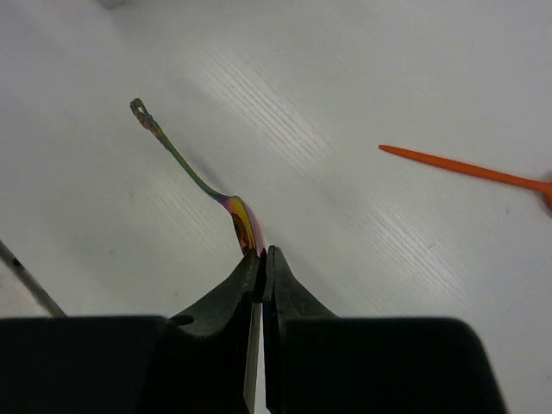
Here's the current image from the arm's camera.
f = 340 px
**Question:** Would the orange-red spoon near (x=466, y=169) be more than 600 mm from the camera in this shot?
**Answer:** no

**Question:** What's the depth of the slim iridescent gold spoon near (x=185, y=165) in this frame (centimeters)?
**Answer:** 29.7 cm or so.

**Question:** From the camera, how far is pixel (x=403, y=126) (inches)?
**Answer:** It's about 10.9 in away.

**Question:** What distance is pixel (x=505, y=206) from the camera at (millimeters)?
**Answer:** Around 269 mm.

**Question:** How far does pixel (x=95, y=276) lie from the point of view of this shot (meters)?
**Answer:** Roughly 0.313 m from the viewpoint.

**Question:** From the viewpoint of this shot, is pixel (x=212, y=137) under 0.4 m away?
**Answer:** yes

